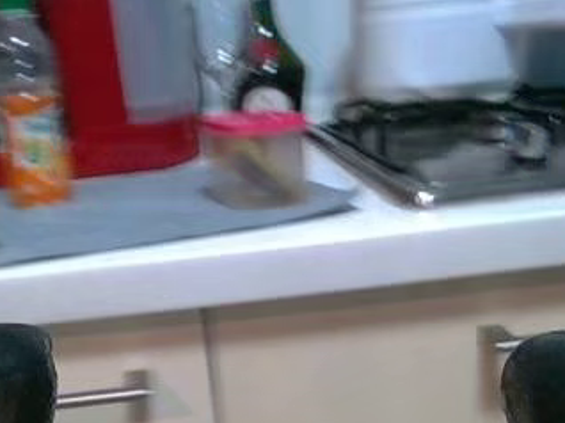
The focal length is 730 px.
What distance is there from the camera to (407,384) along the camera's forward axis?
50.1 centimetres

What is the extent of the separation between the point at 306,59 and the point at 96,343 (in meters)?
0.612

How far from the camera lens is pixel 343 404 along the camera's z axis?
49.8cm

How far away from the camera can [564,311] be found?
506 mm

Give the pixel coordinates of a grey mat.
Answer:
(134, 212)

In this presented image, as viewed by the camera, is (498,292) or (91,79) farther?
(91,79)

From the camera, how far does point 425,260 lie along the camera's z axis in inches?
18.49

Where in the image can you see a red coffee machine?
(86, 29)

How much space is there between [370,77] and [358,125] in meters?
0.053

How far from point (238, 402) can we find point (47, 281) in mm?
155

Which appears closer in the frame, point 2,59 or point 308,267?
point 308,267

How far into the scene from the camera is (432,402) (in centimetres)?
50.7

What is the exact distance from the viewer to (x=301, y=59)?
90.4 centimetres

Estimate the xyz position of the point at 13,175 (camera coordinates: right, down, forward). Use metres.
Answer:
(-0.232, -0.031, 0.612)

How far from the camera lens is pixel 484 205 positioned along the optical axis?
0.510 meters

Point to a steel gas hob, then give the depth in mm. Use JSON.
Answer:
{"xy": [523, 137], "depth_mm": 572}

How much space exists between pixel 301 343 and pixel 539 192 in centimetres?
19.9

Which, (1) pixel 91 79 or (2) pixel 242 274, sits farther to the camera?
(1) pixel 91 79

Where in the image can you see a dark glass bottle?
[265,45]

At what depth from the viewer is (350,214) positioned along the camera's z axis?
0.520 m

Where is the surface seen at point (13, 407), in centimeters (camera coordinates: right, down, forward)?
(-3.1, 2.3, 8.0)
